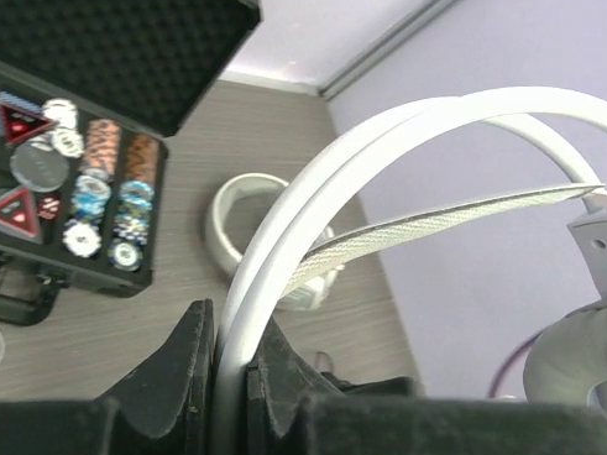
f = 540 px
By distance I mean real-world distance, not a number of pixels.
The straight-line distance between pixel column 527, row 252 and pixel column 126, row 51 is 635 mm.
Comparing pixel column 348, row 224 and pixel column 527, row 252, the smaller distance from the camera belongs to pixel column 527, row 252.
The real-world distance between pixel column 584, row 73 and pixel column 313, row 99 is approximately 446 mm.
